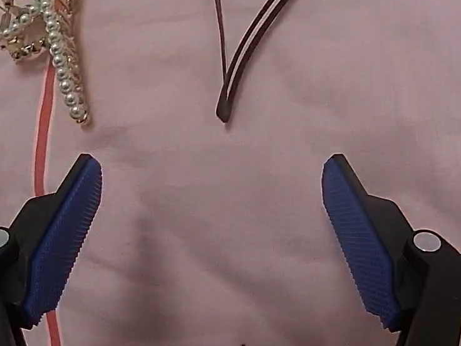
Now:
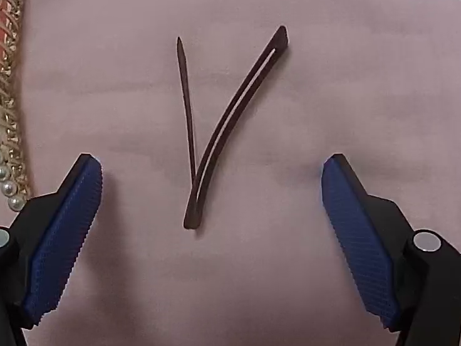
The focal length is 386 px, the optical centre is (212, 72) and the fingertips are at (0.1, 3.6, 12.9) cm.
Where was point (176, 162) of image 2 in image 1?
[211, 73]
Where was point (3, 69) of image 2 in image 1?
[65, 13]
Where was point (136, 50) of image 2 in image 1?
out of view
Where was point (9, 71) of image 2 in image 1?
[70, 14]
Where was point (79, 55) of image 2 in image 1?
out of view
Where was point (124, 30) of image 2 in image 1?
out of view
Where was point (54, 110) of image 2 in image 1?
[110, 41]
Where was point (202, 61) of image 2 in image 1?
out of view
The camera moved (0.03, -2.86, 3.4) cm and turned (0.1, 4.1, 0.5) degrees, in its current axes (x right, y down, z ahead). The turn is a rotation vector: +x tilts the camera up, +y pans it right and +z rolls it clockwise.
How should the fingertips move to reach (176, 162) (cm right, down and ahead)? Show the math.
In image 1: (211, 73)
Lens distortion: small
Without the rotation = (211, 73) rotated by (-0.1, -4.1, -0.5) degrees = (183, 74)
Parallax in y = 74 - 162 = -88 px
Pixels from centre = 74 - 72 = 2 px
Depth = (focal length × move down - pixels from centre × move ahead) / parallax = (386 × (-2.86) - 2 × 3.4) / (-88) = (-1103.96 - 6.8) / (-88) = -1110.76 / (-88) = 12.6 cm
Right of the camera = (x - centre x) × depth / focal length = (176 - 212) × 12.6 / 386 = -1.2 cm
Down from the camera = (y - centre y) × depth / focal length = (162 - 72) × 12.6 / 386 = 2.9 cm
Offset = (right, down, depth) - fingertips = (-1.2, 2.9, 12.6) - (0.1, 3.6, 12.9) = (-1.3, -0.7, -0.3) cm
If I closed now, would that point be between the fingertips? yes
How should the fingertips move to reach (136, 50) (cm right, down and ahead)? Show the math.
In image 1: out of view, so can't triangulate
Estimated depth ≈ 14.1 cm
Right of the camera = (x - centre x) × depth / focal length = (136 - 212) × 14.1 / 386 = -2.8 cm
Down from the camera = (y - centre y) × depth / focal length = (50 - 72) × 14.1 / 386 = -0.8 cm
Offset = (right, down, depth) - fingertips = (-2.8, -0.8, 14.1) - (0.1, 3.6, 12.9) = (-2.9, -4.4, 1.2) cm
If I closed now, would that point be between the fingertips? no
